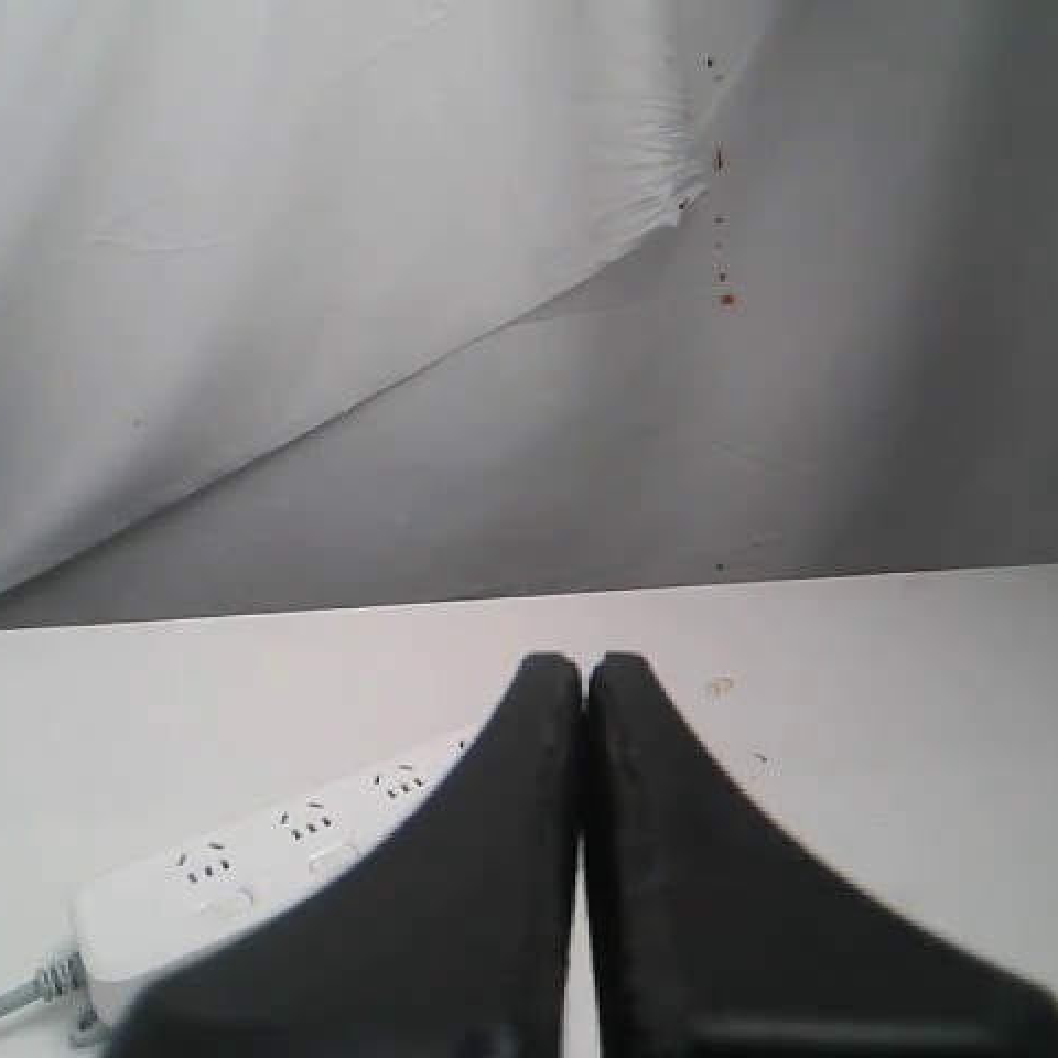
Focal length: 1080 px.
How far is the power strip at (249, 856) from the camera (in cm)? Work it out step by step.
Physical size ~ 15.4 cm
Opposite edges: (85, 964), (409, 752)
Size in the image = sqrt((409 - 85)**2 + (964 - 752)**2) = 387 px
Distance from the camera = focal length * physical size / size in the image = 1080 * 15.4 / 387 = 43.0 cm
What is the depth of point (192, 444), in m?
0.97
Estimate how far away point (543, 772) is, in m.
0.09
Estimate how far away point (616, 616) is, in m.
0.69
